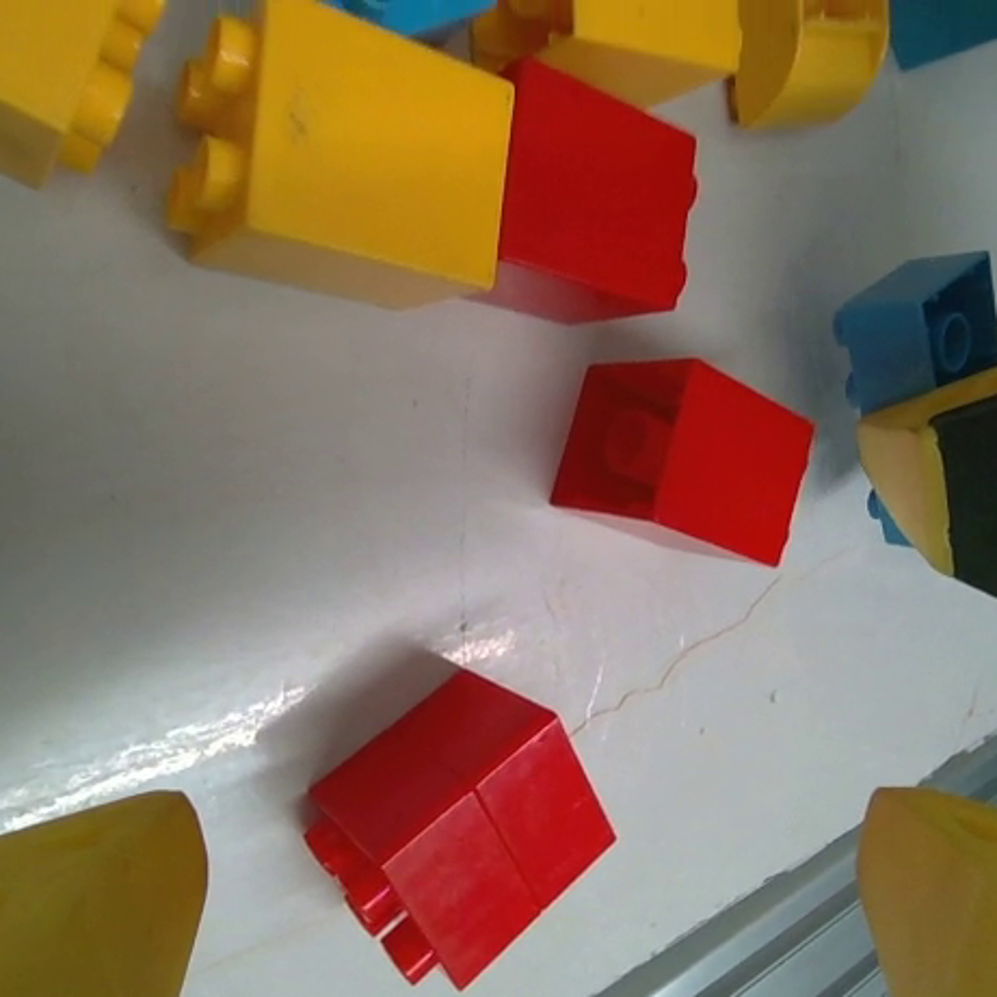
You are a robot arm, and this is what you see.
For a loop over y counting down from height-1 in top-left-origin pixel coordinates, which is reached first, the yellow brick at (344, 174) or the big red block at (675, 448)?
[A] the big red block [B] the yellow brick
A
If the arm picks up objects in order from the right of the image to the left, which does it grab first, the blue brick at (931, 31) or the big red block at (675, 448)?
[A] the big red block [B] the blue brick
B
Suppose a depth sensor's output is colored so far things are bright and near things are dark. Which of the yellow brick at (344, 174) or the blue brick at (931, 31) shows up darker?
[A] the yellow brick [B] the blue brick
A
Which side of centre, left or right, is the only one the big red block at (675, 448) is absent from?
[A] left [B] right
A
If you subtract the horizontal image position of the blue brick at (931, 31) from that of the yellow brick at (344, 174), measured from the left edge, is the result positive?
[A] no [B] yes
A
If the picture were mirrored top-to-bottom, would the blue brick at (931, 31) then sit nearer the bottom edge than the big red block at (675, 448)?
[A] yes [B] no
A
